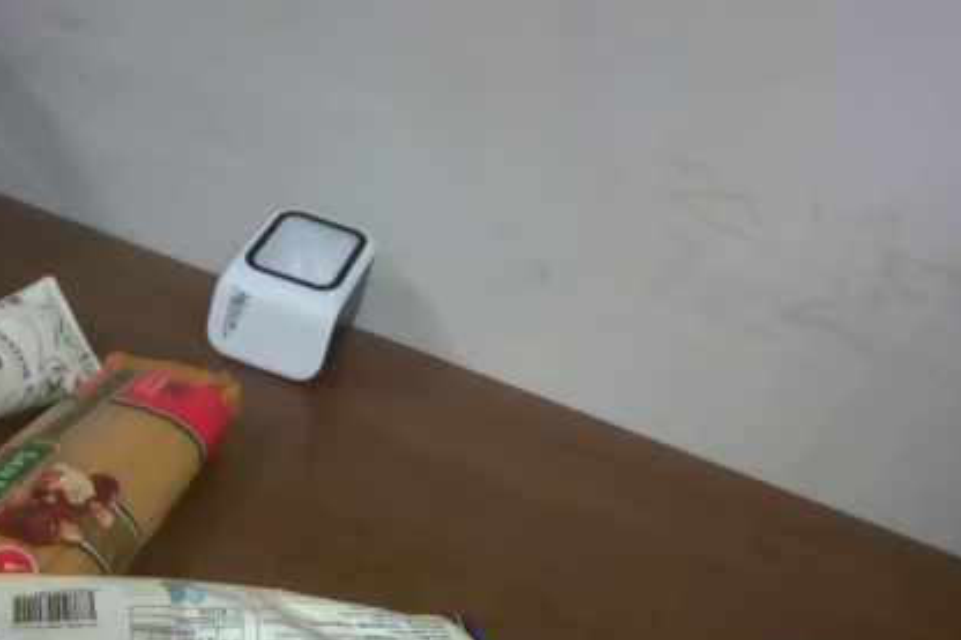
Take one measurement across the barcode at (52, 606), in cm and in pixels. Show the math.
Physical size ≈ 2.4 cm
Edges: (14, 608), (92, 605)
Apparent size = √((92 − 14)² + (608 − 605)²) = 78 px
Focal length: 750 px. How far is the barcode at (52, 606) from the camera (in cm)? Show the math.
Distance = focal length × physical size ÷ apparent size = 750 × 2.4 ÷ 78 = 23.1 cm
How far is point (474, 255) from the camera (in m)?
0.609
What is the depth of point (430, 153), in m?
0.588
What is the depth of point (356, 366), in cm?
60.1
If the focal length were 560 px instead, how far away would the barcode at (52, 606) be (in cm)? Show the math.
Distance = focal length × physical size ÷ apparent size = 560 × 2.4 ÷ 78 = 17.2 cm
